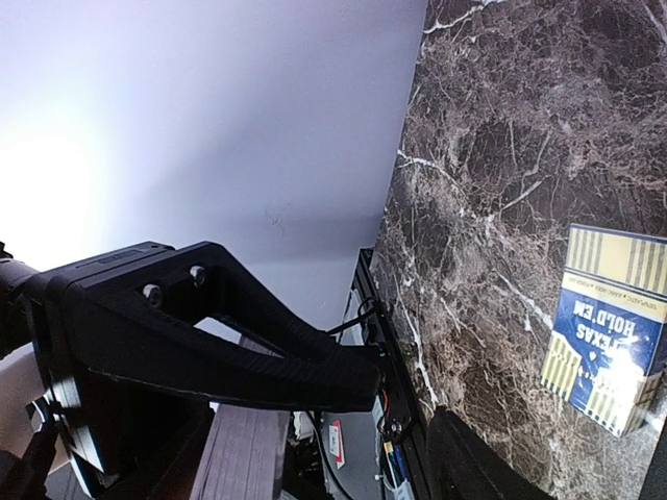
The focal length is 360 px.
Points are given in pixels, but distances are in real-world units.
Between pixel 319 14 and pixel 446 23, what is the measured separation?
16.8 cm

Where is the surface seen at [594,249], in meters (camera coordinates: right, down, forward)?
(0.131, -0.001, 0.138)

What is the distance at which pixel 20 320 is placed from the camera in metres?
0.108

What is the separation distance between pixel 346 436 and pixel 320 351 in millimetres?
582

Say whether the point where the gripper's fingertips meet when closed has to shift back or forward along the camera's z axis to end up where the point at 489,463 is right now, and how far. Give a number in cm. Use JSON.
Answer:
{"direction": "back", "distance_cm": 3.1}

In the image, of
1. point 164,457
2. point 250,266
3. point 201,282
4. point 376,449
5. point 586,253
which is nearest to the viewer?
point 164,457

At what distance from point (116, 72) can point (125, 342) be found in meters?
0.471

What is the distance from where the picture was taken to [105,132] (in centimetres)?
42.7

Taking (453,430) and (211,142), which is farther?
(211,142)

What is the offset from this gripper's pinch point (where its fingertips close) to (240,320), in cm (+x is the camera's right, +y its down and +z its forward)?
(-2.8, -2.9, 1.9)

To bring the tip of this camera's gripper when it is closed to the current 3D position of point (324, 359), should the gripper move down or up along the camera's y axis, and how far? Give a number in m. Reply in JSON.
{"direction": "up", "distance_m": 0.023}

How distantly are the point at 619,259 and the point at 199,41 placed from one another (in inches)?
18.91

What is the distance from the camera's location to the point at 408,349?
0.392m

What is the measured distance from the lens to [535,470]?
0.568 feet

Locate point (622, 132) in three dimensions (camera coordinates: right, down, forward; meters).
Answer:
(0.155, -0.061, 0.133)

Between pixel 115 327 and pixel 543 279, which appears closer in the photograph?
pixel 115 327

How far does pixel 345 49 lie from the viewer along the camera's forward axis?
0.416m

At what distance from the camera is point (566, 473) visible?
0.147m

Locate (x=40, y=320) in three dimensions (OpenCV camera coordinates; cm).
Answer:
(-8.4, 2.1, 8.1)

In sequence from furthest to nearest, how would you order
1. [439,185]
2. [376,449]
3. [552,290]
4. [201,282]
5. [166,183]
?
[166,183], [376,449], [439,185], [552,290], [201,282]

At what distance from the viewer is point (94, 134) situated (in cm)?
42.5

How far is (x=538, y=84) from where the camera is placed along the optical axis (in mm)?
196

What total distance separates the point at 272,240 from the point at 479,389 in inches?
15.36

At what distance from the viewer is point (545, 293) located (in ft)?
0.636

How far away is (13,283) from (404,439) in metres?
0.395

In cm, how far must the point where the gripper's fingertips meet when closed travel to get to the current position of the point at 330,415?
70.2

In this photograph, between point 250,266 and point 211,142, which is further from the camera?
point 250,266
